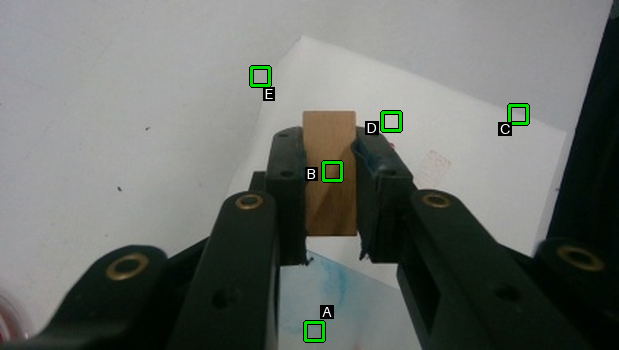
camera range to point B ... 10.1 cm
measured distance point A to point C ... 15.5 cm
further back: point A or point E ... Point E
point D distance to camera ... 17.0 cm
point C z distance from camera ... 16.9 cm
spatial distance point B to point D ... 8.3 cm
